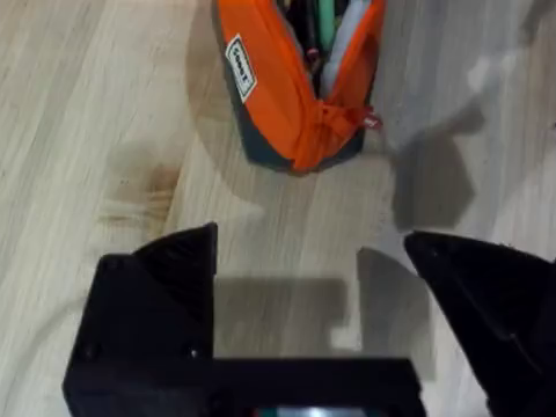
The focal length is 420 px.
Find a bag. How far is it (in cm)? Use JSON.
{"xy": [302, 132], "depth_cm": 23.5}
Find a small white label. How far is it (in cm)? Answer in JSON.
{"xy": [246, 79], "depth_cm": 25.6}
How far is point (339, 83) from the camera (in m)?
0.22
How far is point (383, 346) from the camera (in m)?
0.26
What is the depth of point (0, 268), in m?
0.28
